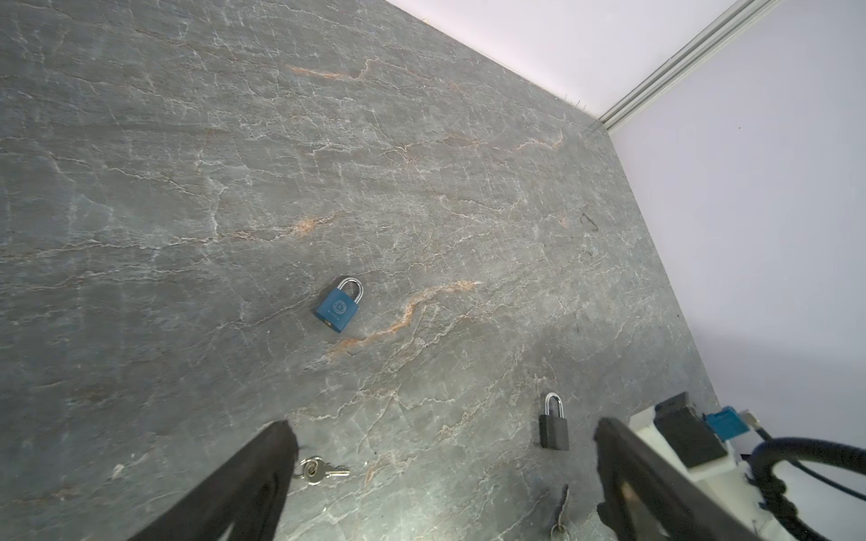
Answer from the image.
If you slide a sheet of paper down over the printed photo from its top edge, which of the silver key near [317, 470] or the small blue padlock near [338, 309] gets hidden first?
the small blue padlock

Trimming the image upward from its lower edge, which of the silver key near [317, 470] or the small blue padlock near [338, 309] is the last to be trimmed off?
the small blue padlock

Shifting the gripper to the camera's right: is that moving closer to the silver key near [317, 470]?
no

